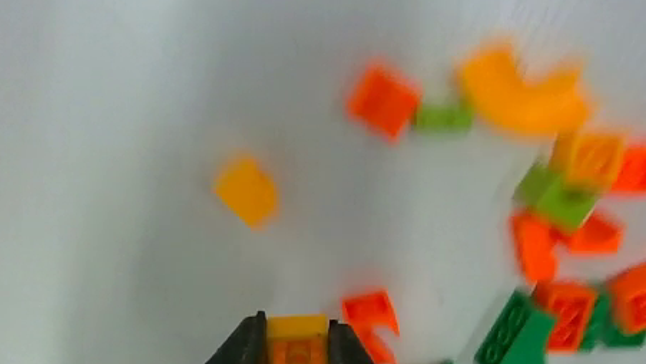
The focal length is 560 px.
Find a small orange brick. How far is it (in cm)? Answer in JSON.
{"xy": [569, 301], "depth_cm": 18.7}
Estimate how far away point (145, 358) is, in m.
0.190
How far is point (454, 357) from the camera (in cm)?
20.3
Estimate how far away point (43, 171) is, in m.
0.159
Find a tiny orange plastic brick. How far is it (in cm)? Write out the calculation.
Position in the image: (244, 187)
Edges: (230, 209), (266, 173)
Apparent size = √((266 - 230)² + (209 - 173)²) = 51 px
True size ≈ 1.4 cm
Depth = focal length · true size / apparent size = 560 · 1.4 / 51 = 15.4 cm
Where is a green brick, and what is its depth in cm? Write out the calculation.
Position in the image: (512, 351)
Edges: (491, 327), (543, 358)
Apparent size = √((543 - 491)² + (358 - 327)²) = 61 px
True size ≈ 2.0 cm
Depth = focal length · true size / apparent size = 560 · 2.0 / 61 = 18.4 cm
